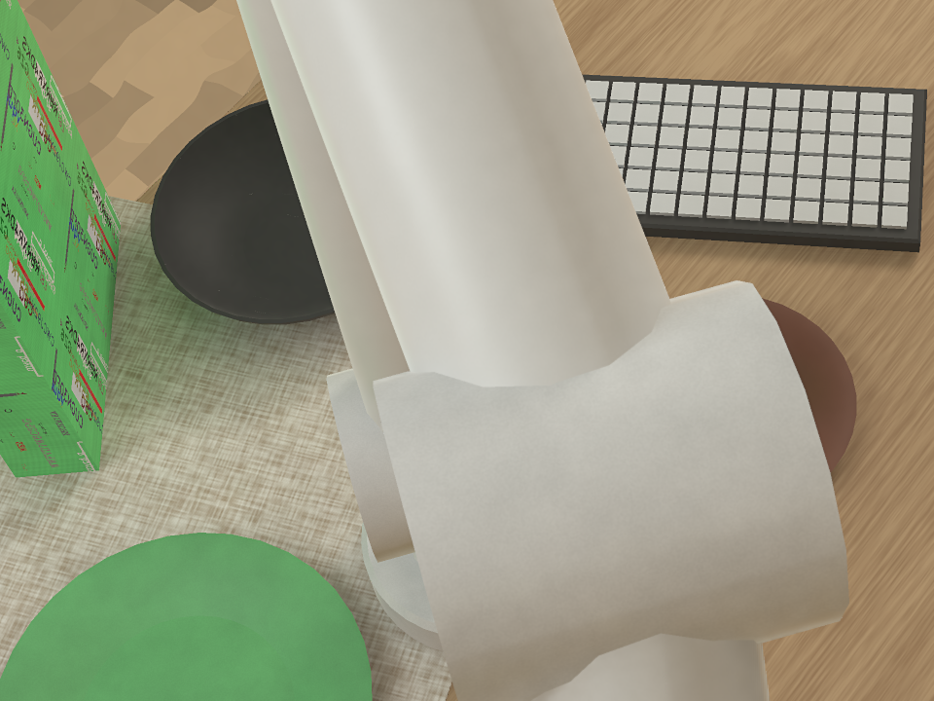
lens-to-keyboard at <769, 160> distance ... 1.29 m
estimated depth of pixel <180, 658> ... 1.15 m
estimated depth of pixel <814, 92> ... 1.31 m
